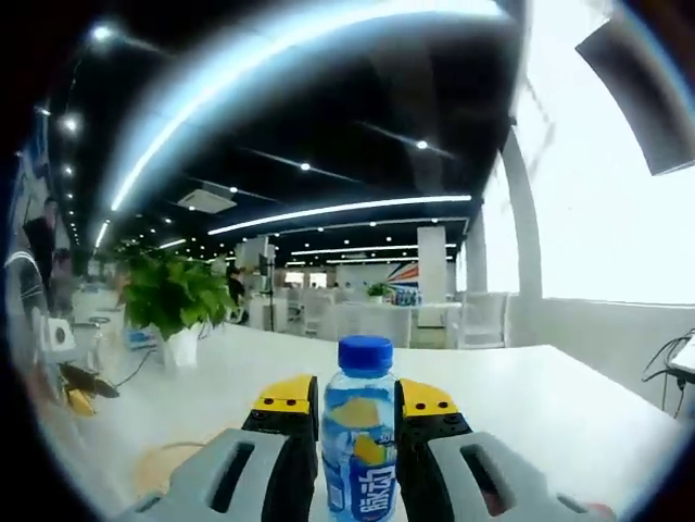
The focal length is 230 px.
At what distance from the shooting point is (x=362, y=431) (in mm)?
126

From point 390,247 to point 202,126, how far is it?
14.094 feet

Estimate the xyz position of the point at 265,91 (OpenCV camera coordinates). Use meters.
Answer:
(-0.940, -1.802, 1.712)

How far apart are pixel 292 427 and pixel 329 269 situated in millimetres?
5023

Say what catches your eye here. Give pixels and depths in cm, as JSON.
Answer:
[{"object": "Mizone bottle", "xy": [356, 435], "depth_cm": 12.5}]

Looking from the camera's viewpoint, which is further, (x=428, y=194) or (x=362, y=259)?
(x=362, y=259)

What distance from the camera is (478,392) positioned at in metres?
0.432

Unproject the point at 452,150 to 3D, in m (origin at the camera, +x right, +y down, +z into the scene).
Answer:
(1.295, -1.582, 2.642)

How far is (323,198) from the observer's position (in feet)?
12.933

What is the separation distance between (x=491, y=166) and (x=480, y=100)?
1338 mm

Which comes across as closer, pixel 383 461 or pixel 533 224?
pixel 383 461

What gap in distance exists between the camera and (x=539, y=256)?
1.530 metres

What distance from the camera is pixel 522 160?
1656 millimetres

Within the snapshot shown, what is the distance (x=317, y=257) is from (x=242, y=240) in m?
1.766

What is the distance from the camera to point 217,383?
0.441 metres

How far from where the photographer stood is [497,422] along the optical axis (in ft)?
0.935

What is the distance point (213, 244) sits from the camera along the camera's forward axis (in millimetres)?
4613

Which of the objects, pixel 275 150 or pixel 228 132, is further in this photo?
pixel 275 150
